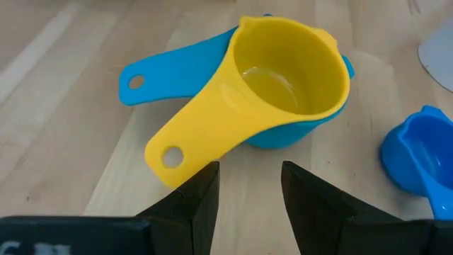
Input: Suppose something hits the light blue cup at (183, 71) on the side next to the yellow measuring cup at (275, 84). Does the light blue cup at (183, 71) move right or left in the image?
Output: left
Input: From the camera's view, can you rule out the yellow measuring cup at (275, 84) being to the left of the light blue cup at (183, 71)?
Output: yes
